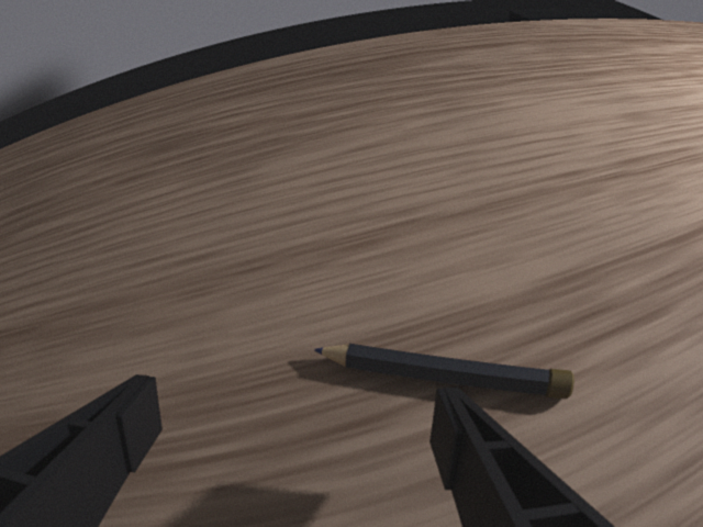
### Which has the larger distance to the camera, the spot at (408,267) or the spot at (279,490)?
spot at (408,267)

### Of the spot at (565,102) and the pencil at (453,370), which is a longer way from the camera?
spot at (565,102)

### Along the optical axis, what's the offset from the spot at (301,246) to the spot at (602,53) in meters?
0.165

### Is the spot at (183,97) more in the foreground than the spot at (436,143)? Return a boolean.
false

### Find the real distance, not the image one, between the spot at (279,490) and the pencil at (453,370). In meters, please.
0.068

### Between the spot at (408,267) and the spot at (301,246), how far is it in meters?
0.051

### What distance separates the spot at (183,97) from the spot at (565,102) in meters?
0.322

### Give me the direct distance from the spot at (602,53) to the spot at (436,143). In meters, please.
0.264

